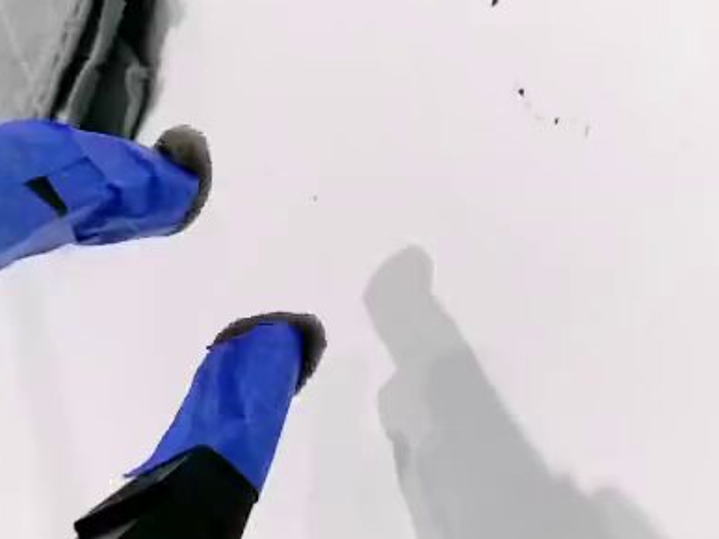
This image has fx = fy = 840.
Where along the depth axis is the spot at column 495, row 155, counting from the camera?
1. 0.123 m 2. 0.043 m 3. 0.061 m 4. 0.087 m
1

Give me the depth of the spot at column 528, row 504.
1. 0.012 m 2. 0.025 m 3. 0.053 m 4. 0.110 m
4

Which is closer to where the photo was taken from, the spot at column 411, row 398 or the spot at column 255, row 67?
1. the spot at column 255, row 67 2. the spot at column 411, row 398
2

Which one is deeper in the image, the spot at column 314, row 151 or the spot at column 697, row 121?
1. the spot at column 314, row 151 2. the spot at column 697, row 121
1

